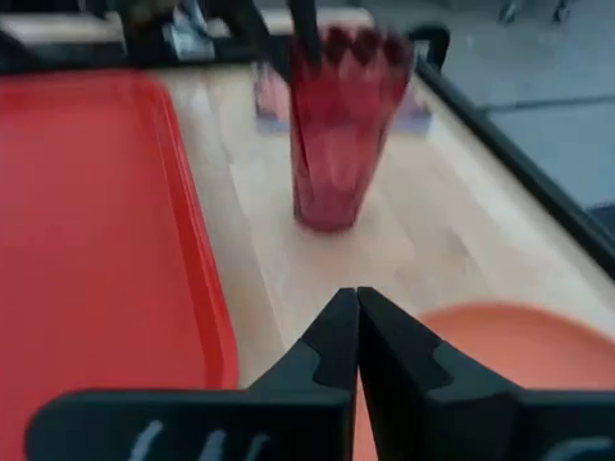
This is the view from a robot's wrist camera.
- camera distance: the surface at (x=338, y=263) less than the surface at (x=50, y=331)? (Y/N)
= N
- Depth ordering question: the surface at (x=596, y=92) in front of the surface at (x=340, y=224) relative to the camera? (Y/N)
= N
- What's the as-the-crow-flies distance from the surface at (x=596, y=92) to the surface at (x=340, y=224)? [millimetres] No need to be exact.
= 2701
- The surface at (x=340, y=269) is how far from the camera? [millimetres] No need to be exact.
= 335
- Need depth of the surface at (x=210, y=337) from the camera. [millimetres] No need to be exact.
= 272
